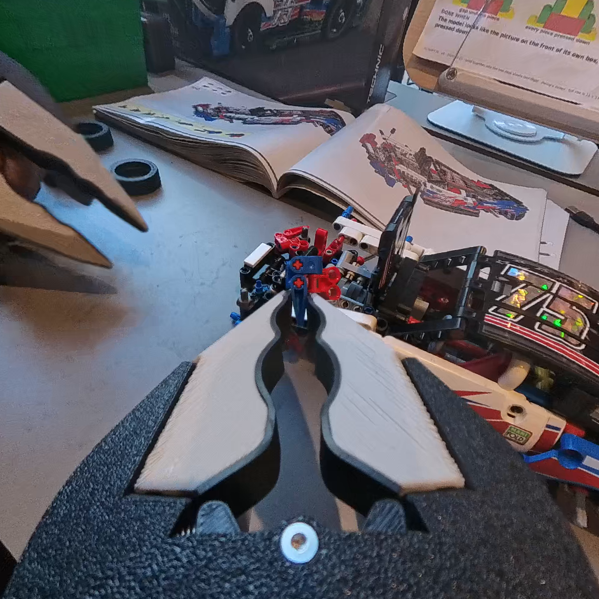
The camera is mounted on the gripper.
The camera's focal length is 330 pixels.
[request] Quick one: pixel (x=433, y=147) nearer the lens than pixel (x=4, y=371)?
a. Yes
b. No
[reply] b. No
[request] Pixel (x=324, y=257) or pixel (x=227, y=269), which one's closer?
a. pixel (x=324, y=257)
b. pixel (x=227, y=269)
[reply] a. pixel (x=324, y=257)
[request] Check: pixel (x=160, y=324) nearer than 46 cm to camera?
a. No
b. Yes
[reply] b. Yes
[request] What's the camera depth reading for pixel (x=245, y=494)?
a. 7 cm
b. 13 cm
[reply] a. 7 cm
[request] What is the distance between the camera and pixel (x=30, y=419)?
a. 17 cm
b. 7 cm
c. 11 cm
[reply] a. 17 cm
